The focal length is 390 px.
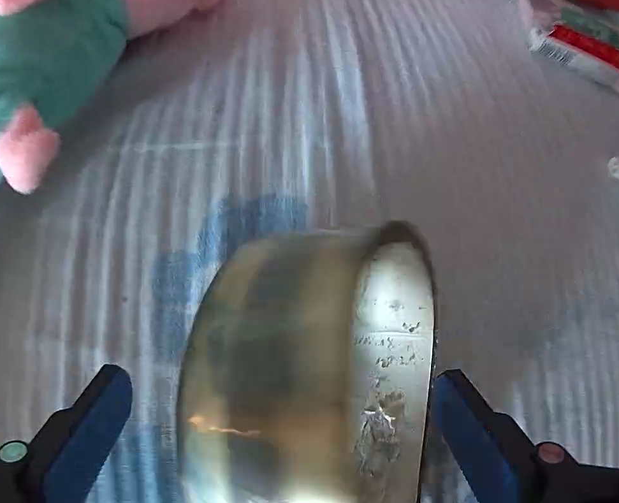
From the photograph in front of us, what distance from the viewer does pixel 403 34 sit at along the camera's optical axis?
0.190m

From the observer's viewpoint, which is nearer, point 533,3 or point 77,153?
point 77,153

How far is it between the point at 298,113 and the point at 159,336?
107 millimetres

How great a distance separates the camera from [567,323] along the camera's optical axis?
0.136 m

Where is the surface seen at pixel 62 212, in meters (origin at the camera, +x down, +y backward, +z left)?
(-0.017, -0.138, 0.101)

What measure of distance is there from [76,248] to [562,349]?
198 millimetres

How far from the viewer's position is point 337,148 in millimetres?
156

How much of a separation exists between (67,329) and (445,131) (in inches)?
6.95

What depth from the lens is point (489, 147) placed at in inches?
6.46

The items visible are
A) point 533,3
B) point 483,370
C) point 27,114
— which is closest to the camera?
point 27,114

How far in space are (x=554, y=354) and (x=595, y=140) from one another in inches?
5.21

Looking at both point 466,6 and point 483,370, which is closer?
point 483,370

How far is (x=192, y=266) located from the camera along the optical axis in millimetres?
134

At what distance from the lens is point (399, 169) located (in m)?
0.155

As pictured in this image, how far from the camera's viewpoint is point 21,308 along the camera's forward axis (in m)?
0.121

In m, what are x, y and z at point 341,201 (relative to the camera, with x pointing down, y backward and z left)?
(-0.019, -0.147, -0.012)

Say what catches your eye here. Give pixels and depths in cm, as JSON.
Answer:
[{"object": "striped cloth", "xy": [279, 99], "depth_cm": 16.4}]

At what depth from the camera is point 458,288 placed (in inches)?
5.44
